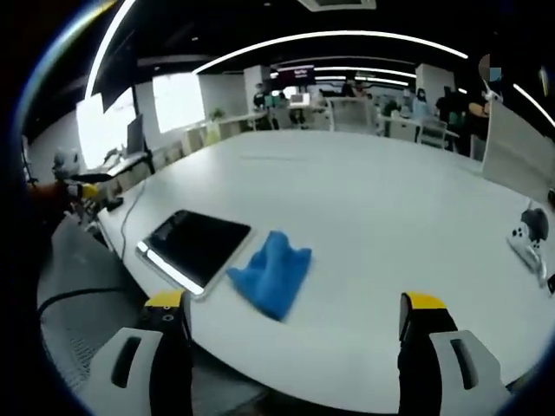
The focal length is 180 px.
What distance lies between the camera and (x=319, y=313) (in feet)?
0.603

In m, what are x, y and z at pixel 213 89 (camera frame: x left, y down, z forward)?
(2.478, -4.134, 4.770)

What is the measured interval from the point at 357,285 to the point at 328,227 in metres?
0.122

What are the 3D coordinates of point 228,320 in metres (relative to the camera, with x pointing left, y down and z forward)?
(0.070, 0.128, 0.182)

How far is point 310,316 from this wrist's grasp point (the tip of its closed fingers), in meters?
0.083

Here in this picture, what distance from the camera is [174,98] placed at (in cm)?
382.9

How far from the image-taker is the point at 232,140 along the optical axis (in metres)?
1.092

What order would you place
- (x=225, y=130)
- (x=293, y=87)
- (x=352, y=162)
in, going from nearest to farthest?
(x=352, y=162) → (x=293, y=87) → (x=225, y=130)

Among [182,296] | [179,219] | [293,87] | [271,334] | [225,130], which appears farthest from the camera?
[225,130]

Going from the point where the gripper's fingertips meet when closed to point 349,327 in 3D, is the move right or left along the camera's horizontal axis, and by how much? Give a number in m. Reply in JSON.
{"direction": "right", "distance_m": 0.056}

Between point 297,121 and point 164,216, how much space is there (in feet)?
10.521

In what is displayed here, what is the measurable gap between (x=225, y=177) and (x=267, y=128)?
170.04 inches

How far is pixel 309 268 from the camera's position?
9.42 inches

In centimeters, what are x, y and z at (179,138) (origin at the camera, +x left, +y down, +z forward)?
(315.0, -216.3, 432.7)

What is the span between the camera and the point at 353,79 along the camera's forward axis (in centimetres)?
354.0

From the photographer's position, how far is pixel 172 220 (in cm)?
36.3

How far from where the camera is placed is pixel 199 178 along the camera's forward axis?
57.7 cm

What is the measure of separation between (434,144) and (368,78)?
3.111 m

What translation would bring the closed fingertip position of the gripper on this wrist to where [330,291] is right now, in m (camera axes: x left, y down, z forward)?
(-0.042, 0.042, 0.079)

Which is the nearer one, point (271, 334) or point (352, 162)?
point (271, 334)

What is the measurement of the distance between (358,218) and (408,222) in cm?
10.4

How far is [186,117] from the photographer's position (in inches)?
171.02

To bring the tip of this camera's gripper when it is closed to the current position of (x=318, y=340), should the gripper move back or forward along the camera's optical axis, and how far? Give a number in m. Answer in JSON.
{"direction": "forward", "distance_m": 0.029}

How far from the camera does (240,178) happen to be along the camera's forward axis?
0.526 m

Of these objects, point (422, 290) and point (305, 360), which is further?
point (422, 290)

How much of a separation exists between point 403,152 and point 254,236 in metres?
0.763

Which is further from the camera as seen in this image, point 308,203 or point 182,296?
point 308,203
